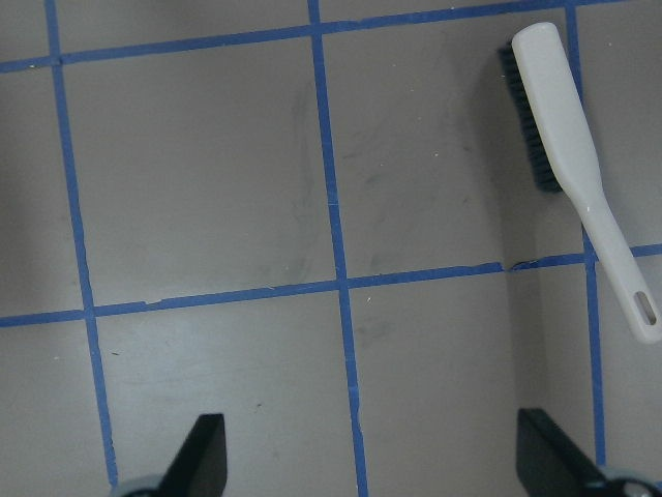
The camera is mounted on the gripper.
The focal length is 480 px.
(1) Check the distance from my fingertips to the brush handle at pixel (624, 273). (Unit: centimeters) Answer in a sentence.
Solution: The gap between the jaw tips and the brush handle at pixel (624, 273) is about 31.8 cm.
